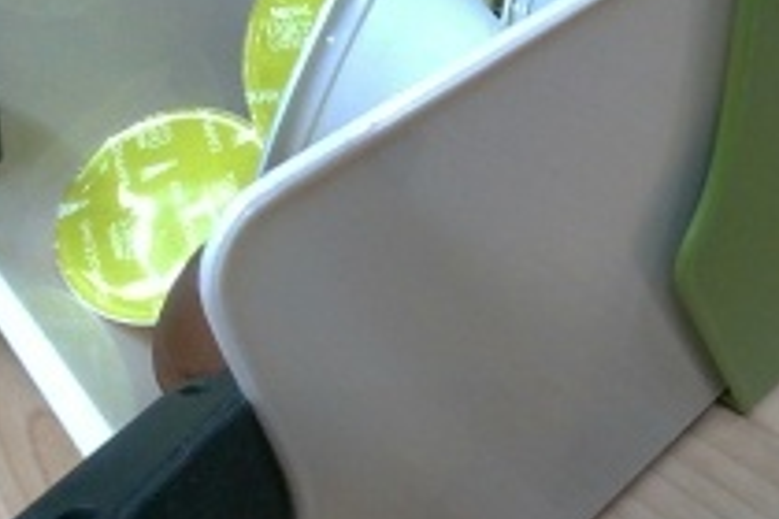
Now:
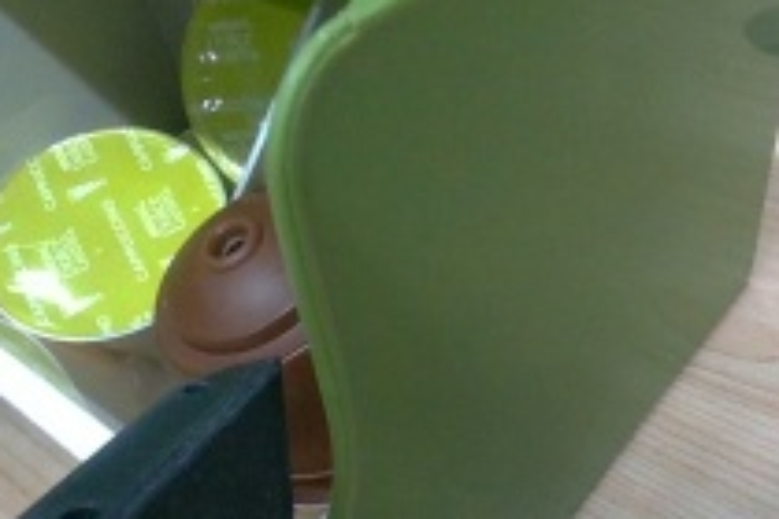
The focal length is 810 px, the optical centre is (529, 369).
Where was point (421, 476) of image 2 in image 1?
[751, 228]
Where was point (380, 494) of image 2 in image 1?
[726, 228]
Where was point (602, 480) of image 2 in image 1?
out of view
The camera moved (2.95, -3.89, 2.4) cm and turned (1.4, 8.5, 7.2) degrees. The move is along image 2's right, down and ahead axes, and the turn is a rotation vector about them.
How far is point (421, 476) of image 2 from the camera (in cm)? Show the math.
Same point in image 1: (751, 228)
Lens distortion: small
With the camera's turn undone = (751, 228) rotated by (-1.4, -8.5, -7.2) degrees = (608, 233)
Shift in y = 233 - 476 = -243 px
Pixels from centre = 233 - 369 = -136 px
Depth = (focal length * move down - pixels from centre * move ahead) / shift = (810 * (-3.89) - (-136) * 2.4) / (-243) = (-3150.9 - (-326.4)) / (-243) = -2824.5 / (-243) = 11.6 cm
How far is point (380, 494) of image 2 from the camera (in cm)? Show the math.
Same point in image 1: (726, 228)
Lens distortion: small
With the camera's turn undone = (726, 228) rotated by (-1.4, -8.5, -7.2) degrees = (585, 236)
Shift in y = 236 - 494 = -258 px
Pixels from centre = 236 - 369 = -133 px
Depth = (focal length * move down - pixels from centre * move ahead) / shift = (810 * (-3.89) - (-133) * 2.4) / (-258) = (-3150.9 - (-319.2)) / (-258) = -2831.7 / (-258) = 11.0 cm
